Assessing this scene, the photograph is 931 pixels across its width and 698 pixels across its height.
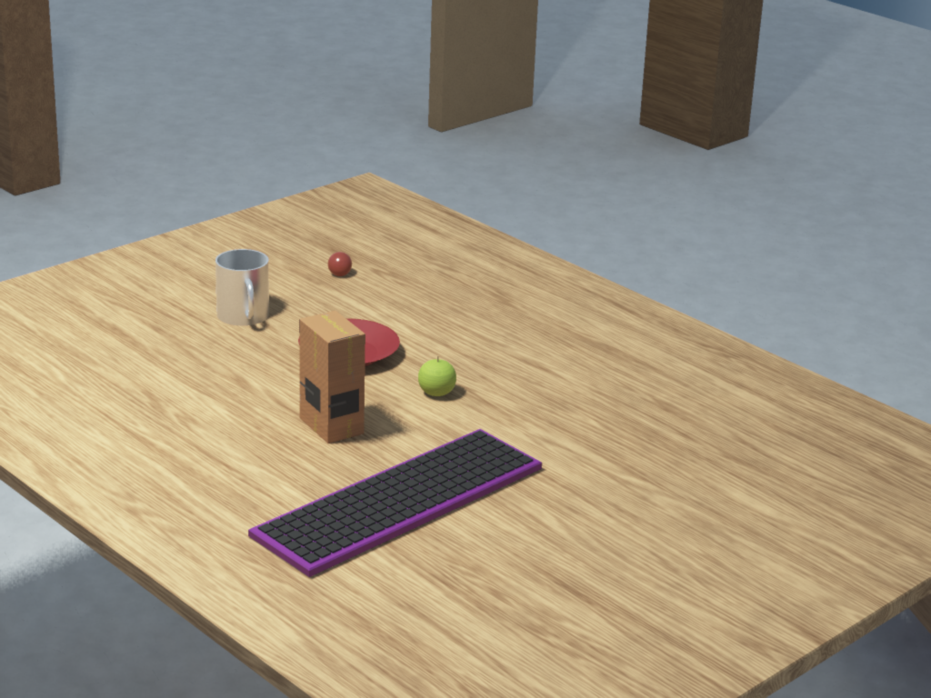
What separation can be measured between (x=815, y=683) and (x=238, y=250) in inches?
54.68

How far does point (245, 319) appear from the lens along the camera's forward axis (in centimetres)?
311.3

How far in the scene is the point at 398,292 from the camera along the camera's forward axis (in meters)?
3.256

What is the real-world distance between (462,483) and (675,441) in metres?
0.362

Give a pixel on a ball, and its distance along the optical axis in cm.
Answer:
[339,264], 327.8 cm

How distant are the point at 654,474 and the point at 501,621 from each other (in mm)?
441

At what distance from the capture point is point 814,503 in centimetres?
267.9

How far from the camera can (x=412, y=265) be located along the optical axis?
3.356 metres

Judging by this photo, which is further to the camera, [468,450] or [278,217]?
[278,217]

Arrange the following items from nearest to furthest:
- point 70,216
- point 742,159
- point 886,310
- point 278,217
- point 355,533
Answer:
point 355,533, point 278,217, point 886,310, point 70,216, point 742,159

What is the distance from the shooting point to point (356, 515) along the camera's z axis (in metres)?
2.572

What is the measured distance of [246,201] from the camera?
560.5 cm

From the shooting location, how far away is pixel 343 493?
2622mm

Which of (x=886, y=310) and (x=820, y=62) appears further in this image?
(x=820, y=62)

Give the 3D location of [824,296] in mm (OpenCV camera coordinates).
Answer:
(980, -143, 5152)

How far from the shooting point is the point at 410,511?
2.588m

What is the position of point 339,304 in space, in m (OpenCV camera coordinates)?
(-0.214, -0.075, 3.202)

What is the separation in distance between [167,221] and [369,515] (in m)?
3.024

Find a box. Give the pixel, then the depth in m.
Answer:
[332,376], 2.731 m
